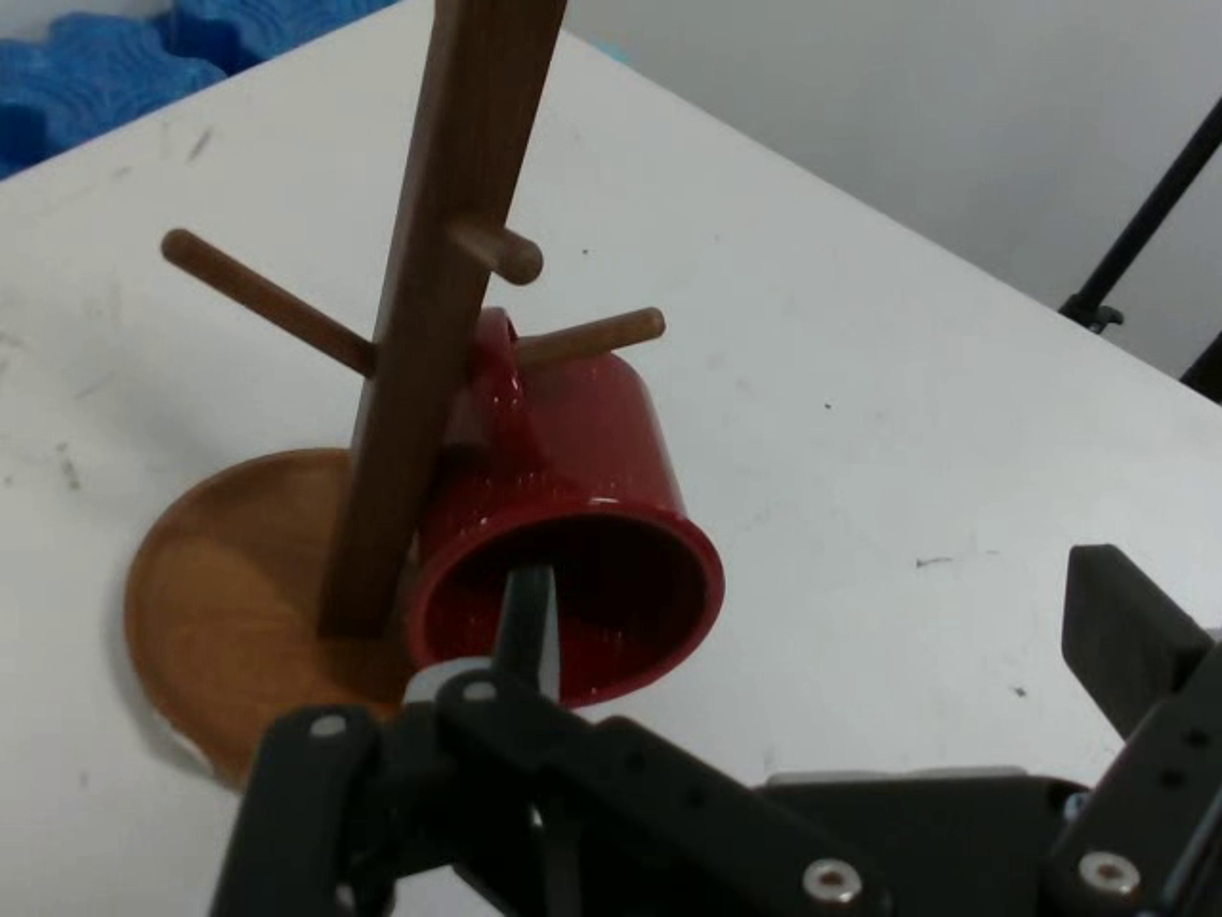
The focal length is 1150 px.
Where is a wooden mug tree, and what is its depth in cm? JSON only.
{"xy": [264, 577], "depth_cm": 40.7}
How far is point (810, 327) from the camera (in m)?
0.641
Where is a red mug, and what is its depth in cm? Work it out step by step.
Position in the image: (554, 467)
Edges: (436, 480), (719, 560)
Size in pixels = √((719 - 436)² + (560 - 480)²) = 294 px
Actual size ≈ 8.8 cm
Depth = focal length · actual size / size in pixels = 1150 · 8.8 / 294 = 34.4 cm
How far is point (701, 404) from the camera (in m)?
0.569
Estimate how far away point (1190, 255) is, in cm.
105.9
